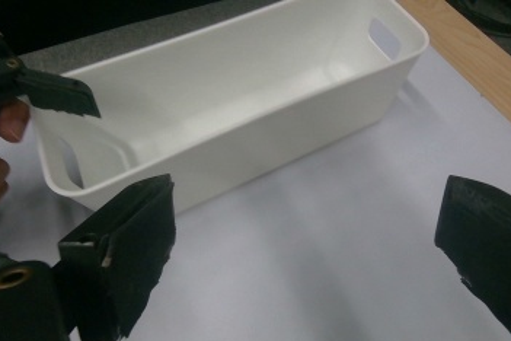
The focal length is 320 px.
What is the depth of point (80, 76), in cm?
22.4
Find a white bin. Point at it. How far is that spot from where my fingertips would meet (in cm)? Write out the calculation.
Where the fingertips would meet: at (298, 193), depth ≈ 11.2 cm
White bin: at (223, 101), depth ≈ 31.3 cm
Forward = object depth − fingertip depth = 31.3 − 11.2 = 20.1 cm
Right of the fingertips ≈ -5.8 cm
Down from the fingertips ≈ -7.9 cm
Straight-line distance = √(forward² + right² + down²) = √(20.1² + (-5.8)² + (-7.9)²) = 22.4 cm
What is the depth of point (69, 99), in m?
0.18
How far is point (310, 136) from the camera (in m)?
0.26
